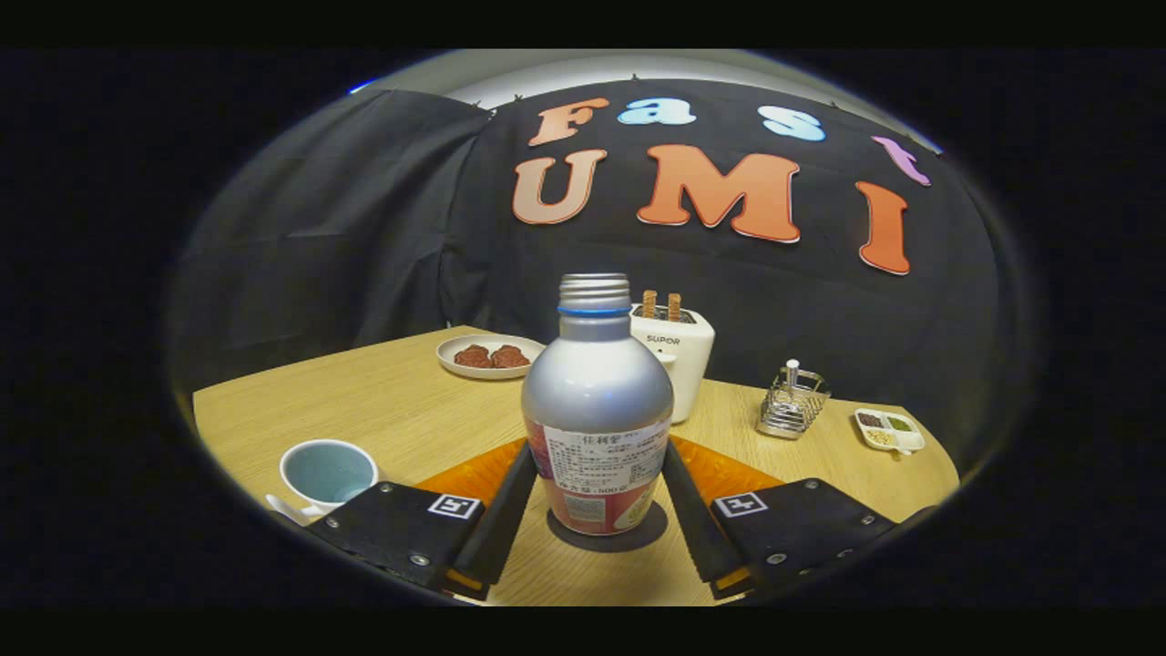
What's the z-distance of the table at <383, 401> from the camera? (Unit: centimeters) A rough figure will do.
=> Depth: 33 centimeters.
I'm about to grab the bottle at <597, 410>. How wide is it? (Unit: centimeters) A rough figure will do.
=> About 6 centimeters.
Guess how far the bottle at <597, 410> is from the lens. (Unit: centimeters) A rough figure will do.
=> About 10 centimeters from the camera.
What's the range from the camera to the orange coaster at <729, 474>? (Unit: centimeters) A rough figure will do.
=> Its depth is about 10 centimeters.
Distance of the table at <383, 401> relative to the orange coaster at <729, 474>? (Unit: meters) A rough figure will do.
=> Approximately 0.42 meters.
